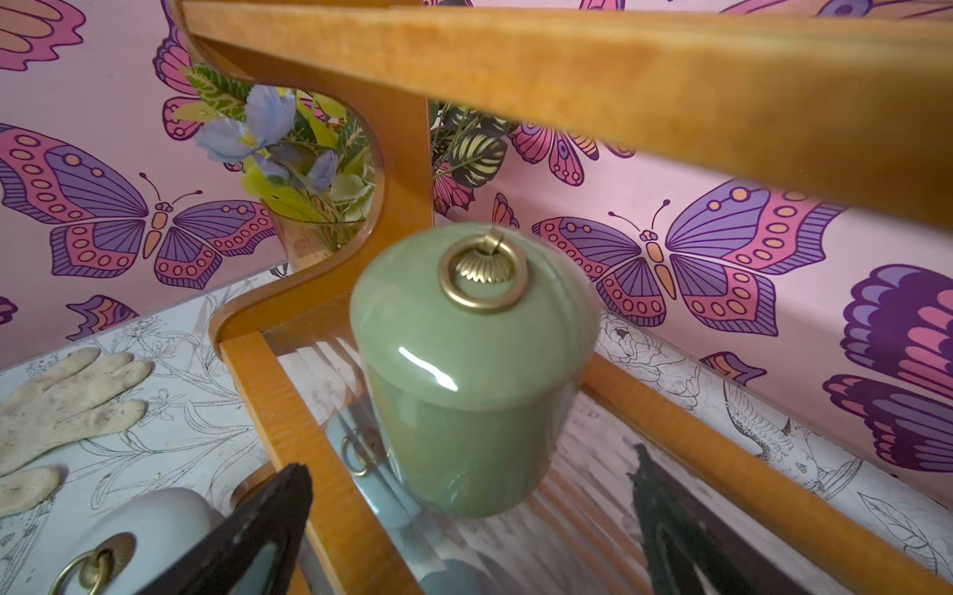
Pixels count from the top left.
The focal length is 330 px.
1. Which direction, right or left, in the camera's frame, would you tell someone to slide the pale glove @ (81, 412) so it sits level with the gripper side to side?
Right.
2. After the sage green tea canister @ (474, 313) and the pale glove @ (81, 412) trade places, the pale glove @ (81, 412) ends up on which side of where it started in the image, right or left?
Right.
